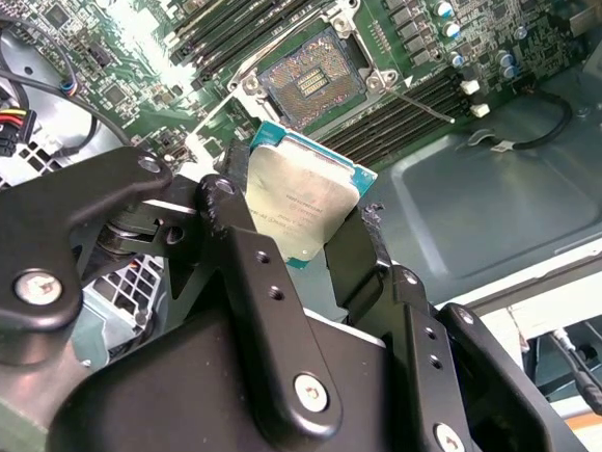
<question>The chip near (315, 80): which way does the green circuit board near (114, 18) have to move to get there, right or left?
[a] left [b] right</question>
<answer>b</answer>
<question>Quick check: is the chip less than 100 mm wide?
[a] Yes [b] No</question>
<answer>a</answer>
